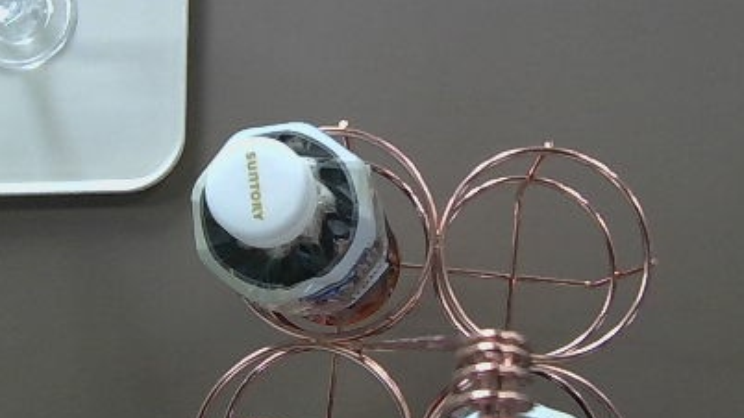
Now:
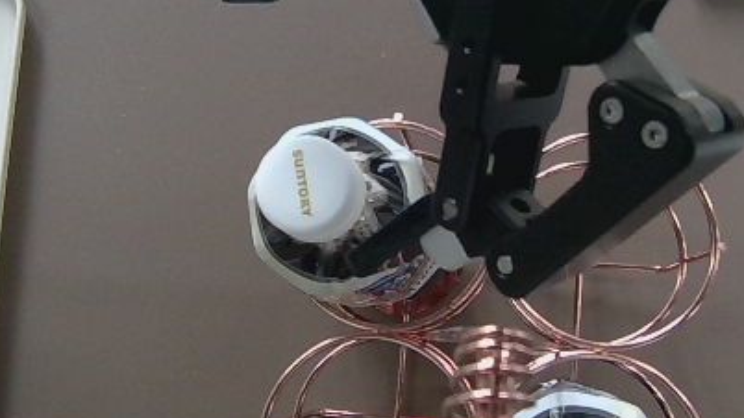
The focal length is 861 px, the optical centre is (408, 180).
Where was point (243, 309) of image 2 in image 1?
[398, 11]
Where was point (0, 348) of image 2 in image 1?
[195, 49]
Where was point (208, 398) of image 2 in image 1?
[374, 82]
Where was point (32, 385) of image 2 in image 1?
[224, 77]
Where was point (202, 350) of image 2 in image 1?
[366, 45]
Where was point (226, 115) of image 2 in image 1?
out of view
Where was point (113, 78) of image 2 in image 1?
out of view
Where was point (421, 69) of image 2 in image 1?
out of view
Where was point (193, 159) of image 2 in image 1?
out of view
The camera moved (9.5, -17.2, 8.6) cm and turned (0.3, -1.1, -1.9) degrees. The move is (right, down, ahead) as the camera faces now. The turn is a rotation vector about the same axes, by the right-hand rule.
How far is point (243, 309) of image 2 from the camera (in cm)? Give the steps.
Same point in image 1: (398, 11)
Lens distortion: small
Without the rotation = (398, 11) rotated by (-0.3, 1.1, 1.9) degrees = (420, 16)
Shift in y = 16 - 309 = -293 px
Pixels from centre = 16 - 180 = -164 px
Depth = (focal length * move down - pixels from centre * move ahead) / shift = (861 * (-17.2) - (-164) * 8.6) / (-293) = (-14809.2 - (-1410.4)) / (-293) = -13398.8 / (-293) = 45.7 cm
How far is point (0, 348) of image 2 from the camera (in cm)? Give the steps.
Same point in image 1: (195, 49)
Lens distortion: small
Without the rotation = (195, 49) rotated by (-0.3, 1.1, 1.9) degrees = (217, 48)
Shift in y = 48 - 348 = -300 px
Pixels from centre = 48 - 180 = -132 px
Depth = (focal length * move down - pixels from centre * move ahead) / shift = (861 * (-17.2) - (-132) * 8.6) / (-300) = (-14809.2 - (-1135.2)) / (-300) = -13674 / (-300) = 45.6 cm
